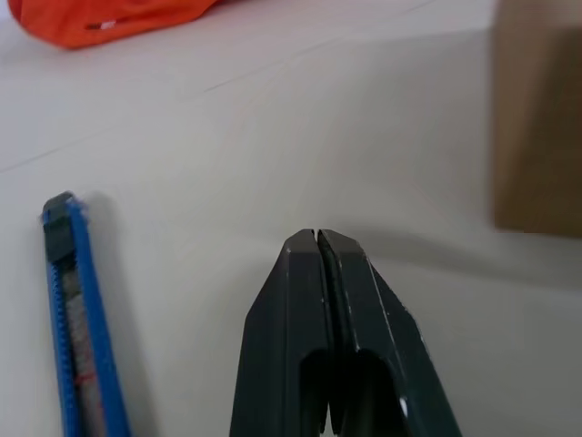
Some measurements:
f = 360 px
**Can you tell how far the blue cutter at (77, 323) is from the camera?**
Seen from the camera, the blue cutter at (77, 323) lies at a depth of 0.111 m.

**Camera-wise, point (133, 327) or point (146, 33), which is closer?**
Comparing point (133, 327) with point (146, 33), the nearer to the camera is point (133, 327).

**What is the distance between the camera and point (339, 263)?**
Point (339, 263) appears at a camera distance of 0.073 m.

